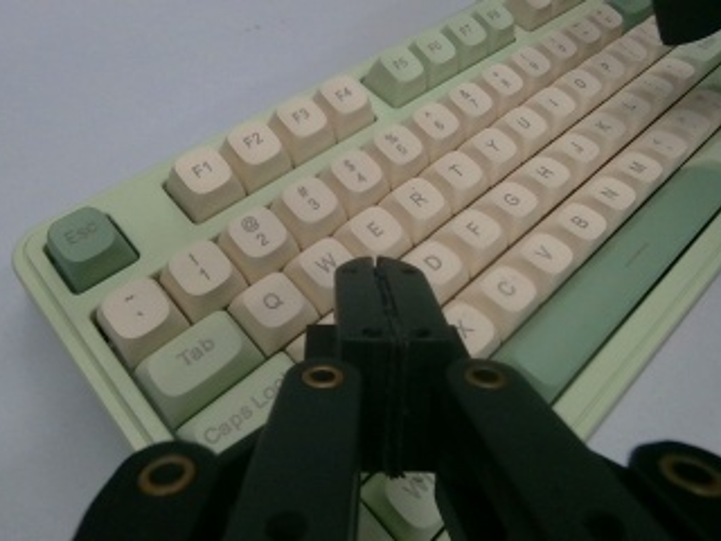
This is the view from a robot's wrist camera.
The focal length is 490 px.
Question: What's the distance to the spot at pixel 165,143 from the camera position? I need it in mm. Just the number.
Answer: 200

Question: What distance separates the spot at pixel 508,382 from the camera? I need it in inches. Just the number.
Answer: 2.7

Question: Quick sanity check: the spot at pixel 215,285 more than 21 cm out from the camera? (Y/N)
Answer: N.

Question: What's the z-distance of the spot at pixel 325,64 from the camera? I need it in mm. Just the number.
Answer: 240

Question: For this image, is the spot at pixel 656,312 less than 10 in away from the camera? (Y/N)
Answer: Y.

